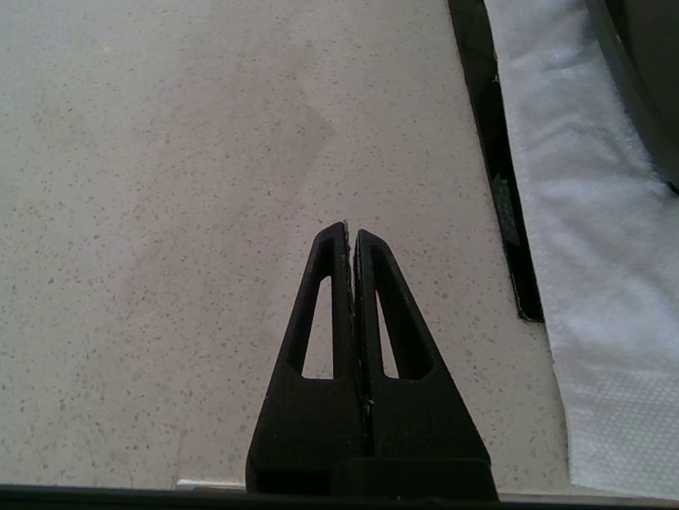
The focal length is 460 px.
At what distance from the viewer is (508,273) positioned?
0.343 metres

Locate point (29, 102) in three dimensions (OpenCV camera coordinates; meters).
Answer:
(-0.307, -0.151, 0.428)

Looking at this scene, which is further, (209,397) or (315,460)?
(209,397)

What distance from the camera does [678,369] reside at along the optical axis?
30.2 cm

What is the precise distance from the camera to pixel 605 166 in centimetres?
38.4

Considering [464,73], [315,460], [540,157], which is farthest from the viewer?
[464,73]

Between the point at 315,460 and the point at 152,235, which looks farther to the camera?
the point at 152,235

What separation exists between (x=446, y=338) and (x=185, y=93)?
33.3 cm

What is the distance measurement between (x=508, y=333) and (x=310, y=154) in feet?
0.702

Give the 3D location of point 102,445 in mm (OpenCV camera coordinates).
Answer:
(-146, 118, 269)

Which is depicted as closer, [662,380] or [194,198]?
[662,380]

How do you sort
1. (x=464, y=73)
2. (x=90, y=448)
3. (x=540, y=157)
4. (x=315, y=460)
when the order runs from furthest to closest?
(x=464, y=73) → (x=540, y=157) → (x=90, y=448) → (x=315, y=460)

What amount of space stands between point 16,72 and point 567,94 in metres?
0.544

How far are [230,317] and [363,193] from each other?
149 mm

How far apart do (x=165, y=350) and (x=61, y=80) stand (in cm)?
32.9

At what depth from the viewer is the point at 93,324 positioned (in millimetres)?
310

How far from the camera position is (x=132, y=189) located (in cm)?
37.4

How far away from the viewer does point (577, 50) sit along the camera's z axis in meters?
0.455

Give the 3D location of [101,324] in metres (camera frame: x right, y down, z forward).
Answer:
(-0.169, 0.049, 0.310)

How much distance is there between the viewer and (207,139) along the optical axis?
1.338 ft

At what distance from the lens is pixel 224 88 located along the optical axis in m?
0.446

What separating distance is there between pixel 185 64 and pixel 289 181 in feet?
0.648

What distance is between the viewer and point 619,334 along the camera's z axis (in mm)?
313
